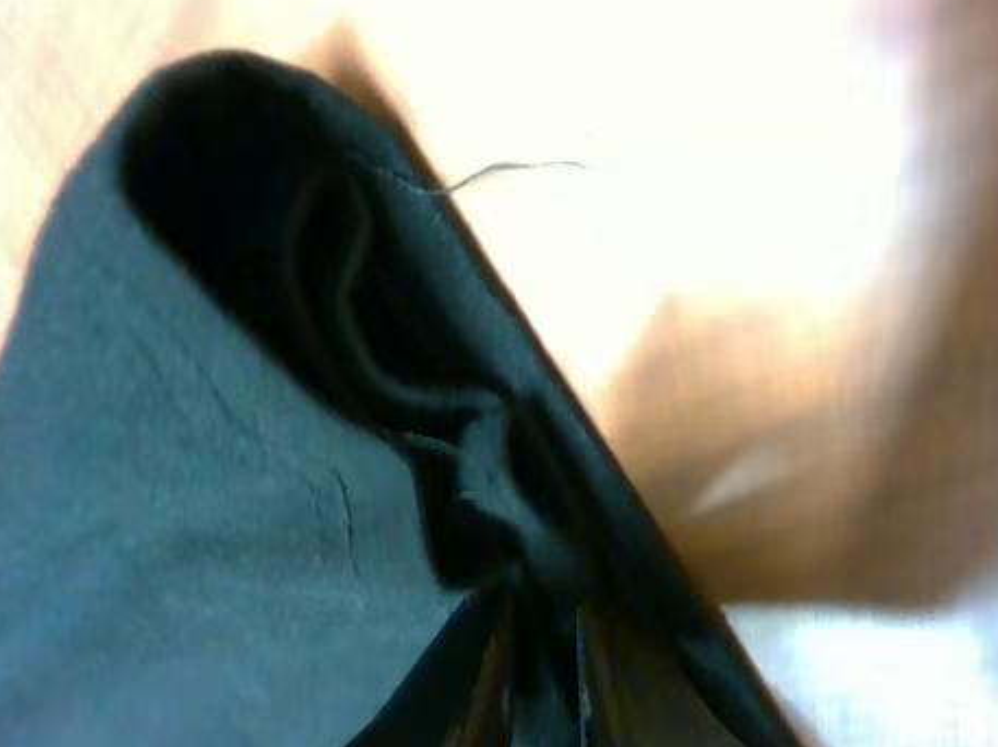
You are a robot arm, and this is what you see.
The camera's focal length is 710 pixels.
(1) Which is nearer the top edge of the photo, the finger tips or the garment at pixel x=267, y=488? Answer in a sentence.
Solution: The garment at pixel x=267, y=488 is nearer the top of the photo than the finger tips.
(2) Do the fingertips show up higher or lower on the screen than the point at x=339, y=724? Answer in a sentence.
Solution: In the 2D image, the fingertips appear higher than the point at x=339, y=724.
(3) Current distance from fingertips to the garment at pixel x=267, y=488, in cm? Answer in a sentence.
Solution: The Euclidean distance from the gripper fingertips to the garment at pixel x=267, y=488 is 6.6 cm.
